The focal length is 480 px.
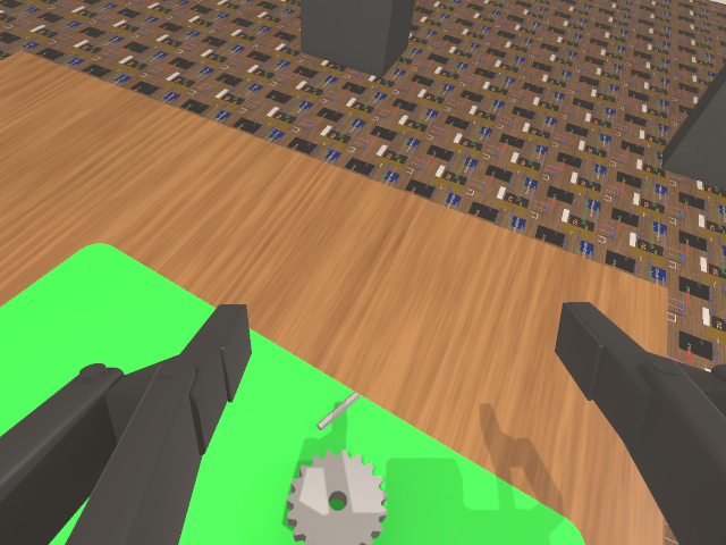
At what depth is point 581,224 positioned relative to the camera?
1.811m

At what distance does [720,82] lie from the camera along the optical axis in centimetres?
181.7

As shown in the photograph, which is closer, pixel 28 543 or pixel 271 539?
pixel 28 543

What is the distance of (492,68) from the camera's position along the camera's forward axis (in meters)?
2.499

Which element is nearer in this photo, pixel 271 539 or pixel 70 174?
pixel 271 539

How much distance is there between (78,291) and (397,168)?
64.83 inches

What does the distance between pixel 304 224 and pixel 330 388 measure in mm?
154

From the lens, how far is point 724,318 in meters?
1.592

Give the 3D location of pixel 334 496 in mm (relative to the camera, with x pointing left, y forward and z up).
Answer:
(17, 276, -128)

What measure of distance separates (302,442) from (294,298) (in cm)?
11.0

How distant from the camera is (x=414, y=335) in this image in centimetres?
35.7

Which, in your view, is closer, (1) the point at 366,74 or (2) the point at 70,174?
(2) the point at 70,174

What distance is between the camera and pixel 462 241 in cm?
42.3

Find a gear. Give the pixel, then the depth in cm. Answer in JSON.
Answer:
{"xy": [343, 487], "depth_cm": 26.8}

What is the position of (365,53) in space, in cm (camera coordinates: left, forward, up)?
(-1.3, 226.4, 102.4)

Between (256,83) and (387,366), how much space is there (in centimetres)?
211.9

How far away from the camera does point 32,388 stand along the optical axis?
0.302 metres

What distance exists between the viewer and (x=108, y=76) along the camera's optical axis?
2.093m
